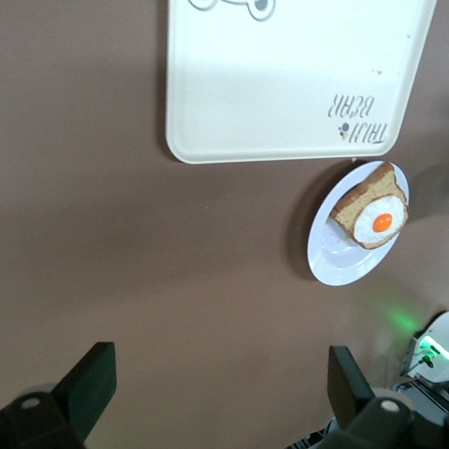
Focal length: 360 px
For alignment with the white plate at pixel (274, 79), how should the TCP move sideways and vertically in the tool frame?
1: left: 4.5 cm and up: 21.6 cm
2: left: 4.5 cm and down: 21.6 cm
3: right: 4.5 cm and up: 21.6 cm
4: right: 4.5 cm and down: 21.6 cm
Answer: 3
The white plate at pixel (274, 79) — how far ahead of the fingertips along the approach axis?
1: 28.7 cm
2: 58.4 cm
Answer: 1
